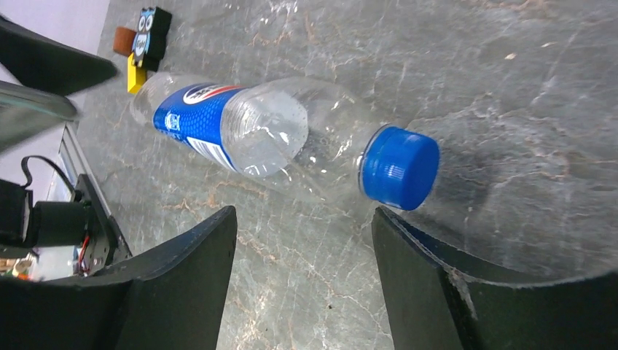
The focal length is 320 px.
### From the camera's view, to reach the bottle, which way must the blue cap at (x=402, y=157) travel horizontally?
left

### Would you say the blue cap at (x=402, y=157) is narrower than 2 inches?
yes

